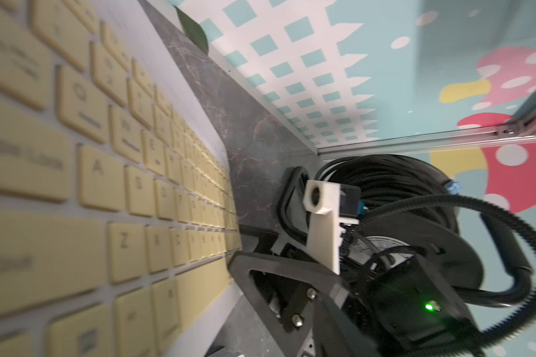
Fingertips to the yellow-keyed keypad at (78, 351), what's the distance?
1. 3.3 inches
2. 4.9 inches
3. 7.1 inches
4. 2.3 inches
4. 2.3 inches
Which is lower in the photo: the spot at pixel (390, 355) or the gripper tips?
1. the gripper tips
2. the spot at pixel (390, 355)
2. the spot at pixel (390, 355)
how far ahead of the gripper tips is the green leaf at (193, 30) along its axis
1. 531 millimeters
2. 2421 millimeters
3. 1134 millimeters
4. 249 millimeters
4. 249 millimeters
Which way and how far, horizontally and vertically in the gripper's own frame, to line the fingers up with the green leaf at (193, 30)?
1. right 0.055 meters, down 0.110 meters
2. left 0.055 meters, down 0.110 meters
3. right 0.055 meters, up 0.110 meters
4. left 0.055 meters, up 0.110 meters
4. left 0.055 meters, up 0.110 meters
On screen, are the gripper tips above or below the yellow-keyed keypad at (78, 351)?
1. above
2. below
1. above
